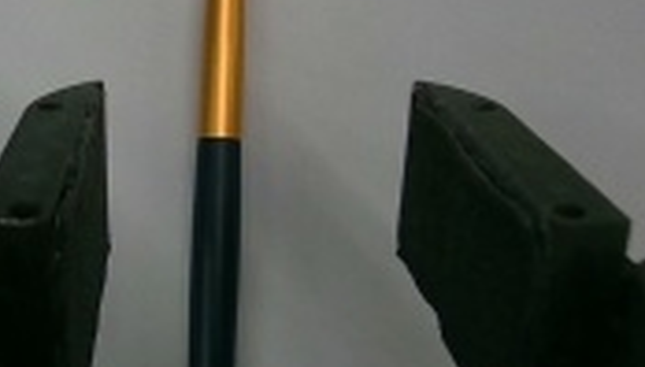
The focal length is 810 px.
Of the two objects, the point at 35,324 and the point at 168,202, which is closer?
the point at 35,324

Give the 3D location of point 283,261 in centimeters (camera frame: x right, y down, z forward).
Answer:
(-0.7, 1.3, 13.7)

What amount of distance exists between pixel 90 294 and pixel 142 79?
6.0 centimetres

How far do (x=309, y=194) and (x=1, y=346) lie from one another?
74 mm

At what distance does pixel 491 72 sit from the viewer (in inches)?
5.77

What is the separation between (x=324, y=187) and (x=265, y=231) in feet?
0.041

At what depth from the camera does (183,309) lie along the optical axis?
0.438ft

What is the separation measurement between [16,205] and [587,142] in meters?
0.107

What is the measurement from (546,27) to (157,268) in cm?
8.0

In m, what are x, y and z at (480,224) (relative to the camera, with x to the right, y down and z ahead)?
(0.015, 0.004, 0.084)

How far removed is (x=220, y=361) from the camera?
0.131 m

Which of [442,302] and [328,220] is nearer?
[442,302]

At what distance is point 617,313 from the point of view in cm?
7.7

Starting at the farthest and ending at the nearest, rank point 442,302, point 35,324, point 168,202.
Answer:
point 168,202, point 442,302, point 35,324

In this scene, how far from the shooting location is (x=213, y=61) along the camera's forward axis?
13.6 centimetres

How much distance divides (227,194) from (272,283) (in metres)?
0.016

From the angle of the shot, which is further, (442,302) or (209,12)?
(209,12)

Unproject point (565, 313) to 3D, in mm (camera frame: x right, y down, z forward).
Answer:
(21, 11, 76)

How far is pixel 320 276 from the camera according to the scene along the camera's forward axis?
138mm

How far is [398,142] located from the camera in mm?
142

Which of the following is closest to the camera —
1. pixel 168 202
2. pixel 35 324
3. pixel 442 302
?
pixel 35 324

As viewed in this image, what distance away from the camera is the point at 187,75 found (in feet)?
0.449

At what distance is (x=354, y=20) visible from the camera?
0.143 metres
